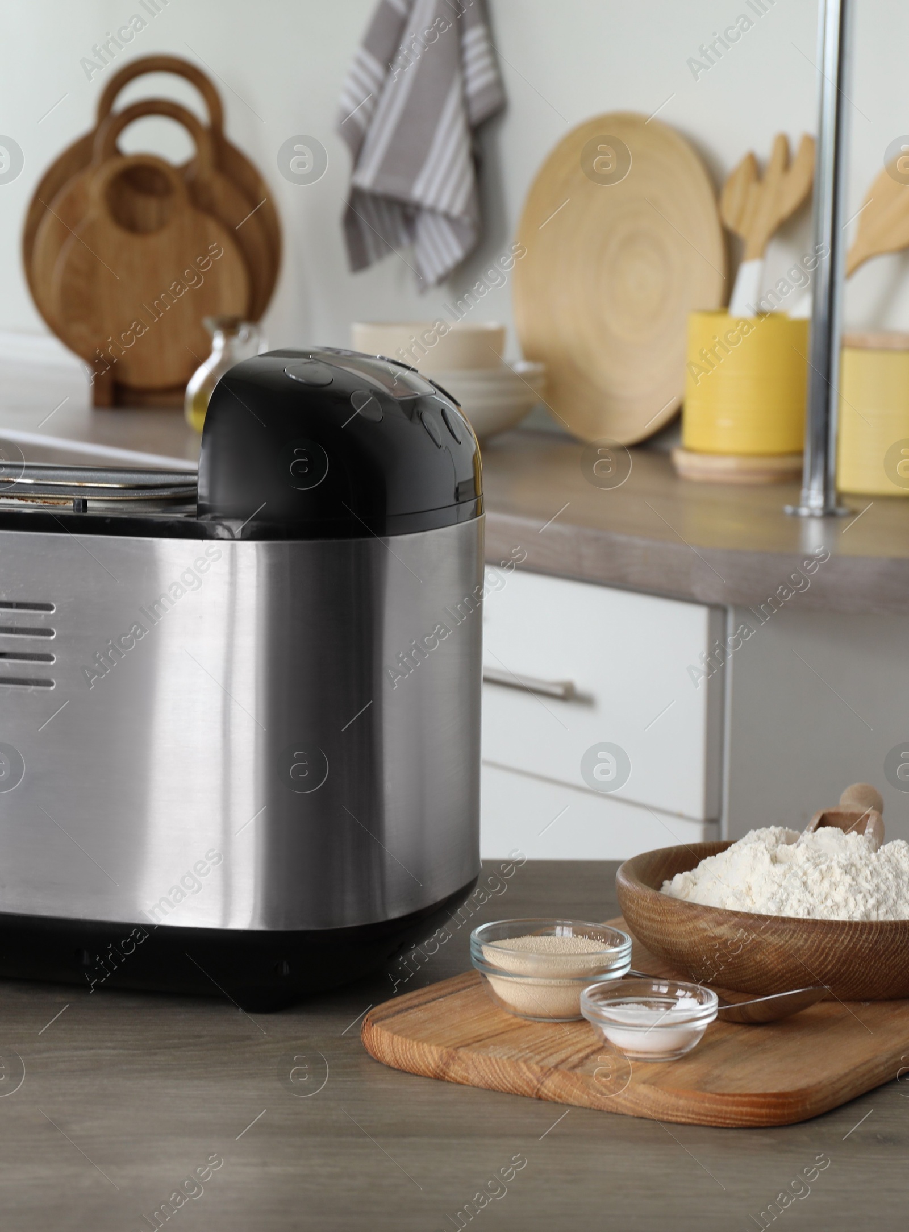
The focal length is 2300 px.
Jaw opening for the yellow canister @ <745, 384> (centimetres)? Digits only.
12
Measure longest side of the white ceramic bowl @ <431, 344>. Give it in centimetres. Digits only.
15
Depth to the black plastic lid @ <334, 448>, please. Give it in centimetres. Digits only.
129
How long do you think the small glass bowl @ <546, 970> is (centimetres)? Digits only.
8
From this vantage point, how far off is the small glass bowl @ <546, 970> (centimetres)? Digits only.
127
